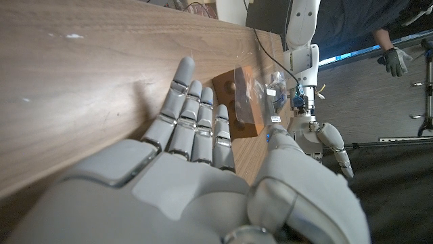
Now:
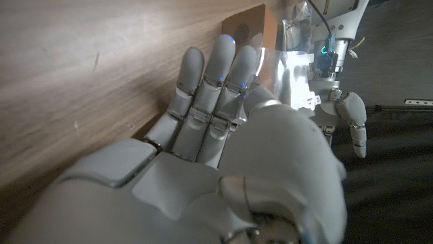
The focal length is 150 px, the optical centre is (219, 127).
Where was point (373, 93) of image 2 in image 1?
[350, 134]
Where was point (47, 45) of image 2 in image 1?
[161, 105]
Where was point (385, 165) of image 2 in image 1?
[375, 195]
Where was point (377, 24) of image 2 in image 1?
[336, 81]
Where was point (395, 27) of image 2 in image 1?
[350, 83]
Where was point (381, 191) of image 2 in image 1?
[379, 221]
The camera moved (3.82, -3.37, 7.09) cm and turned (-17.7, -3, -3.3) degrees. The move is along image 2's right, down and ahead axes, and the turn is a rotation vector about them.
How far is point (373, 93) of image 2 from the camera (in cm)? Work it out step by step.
Match in image 1: (350, 134)
Lens distortion: small
Corrected for the turn = (350, 134) rotated by (17.7, 3, 3.3) degrees = (369, 94)
Parallax in x = 369 − 373 = -4 px, too small to triangulate
Depth by eye ≈ 147.0 cm
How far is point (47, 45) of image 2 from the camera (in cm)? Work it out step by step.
Match in image 1: (161, 105)
Lens distortion: small, but non-square pixels can throw off triangulation
Depth by eye ≈ 7.7 cm
